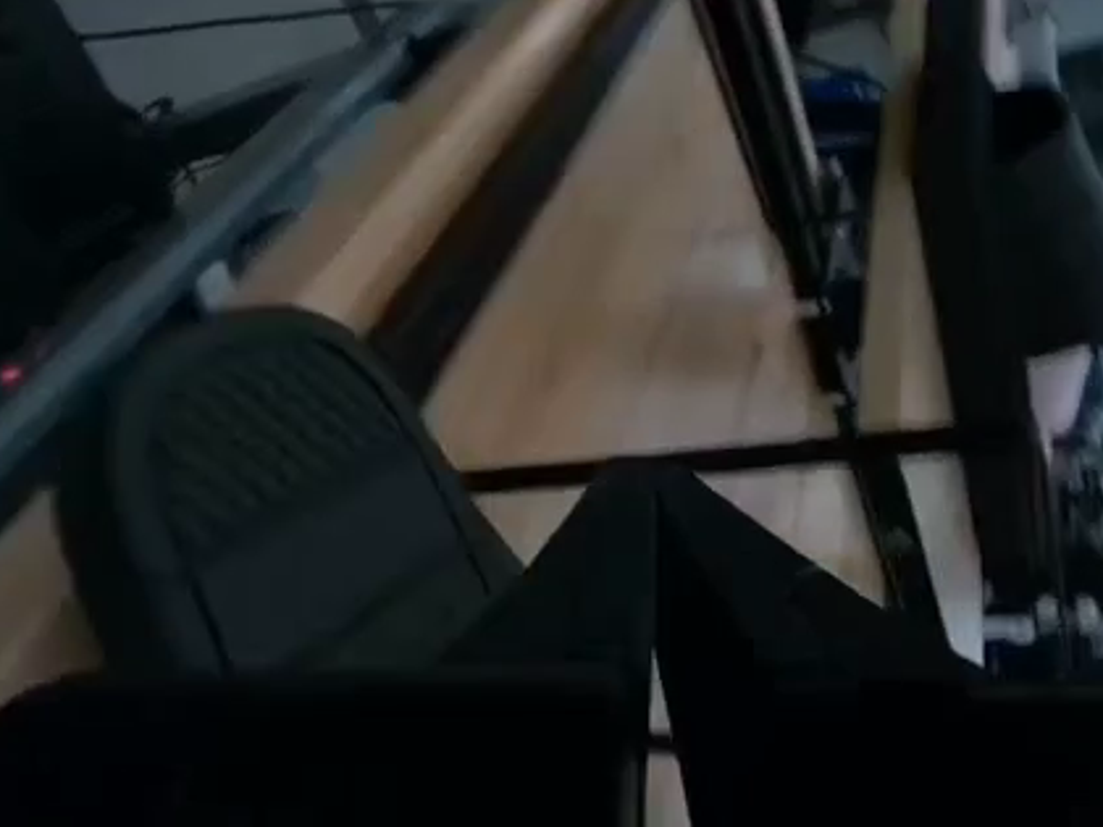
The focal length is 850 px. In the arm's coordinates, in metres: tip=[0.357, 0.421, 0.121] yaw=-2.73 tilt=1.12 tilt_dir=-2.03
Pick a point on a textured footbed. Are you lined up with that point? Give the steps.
Textured footbed: at (282, 539)
Going straight down, the gripper lands at: (199, 539)
Gap right in the image ~ 0.018 m
Gap up in the image ~ 0.002 m
Image right, in the arm's axes = (cos(yaw), sin(yaw)) = (cos(-2.73), sin(-2.73)) = (-0.916, -0.400)
Image up, in the arm's axes = (-sin(yaw), cos(yaw)) = (0.400, -0.916)
Move = gap right * image right + gap up * image up = 0.018 * (-0.916, -0.400) + 0.002 * (0.400, -0.916) = (-0.016, -0.009) m
Goal = tip + move = (0.357, 0.421) + (-0.016, -0.009) = (0.341, 0.412) m
Length of the move = sqrt((-0.016)**2 + (-0.009)**2) = 0.018 m
Lined up (within 0.02 m)? 0.018 < 0.02, so yes
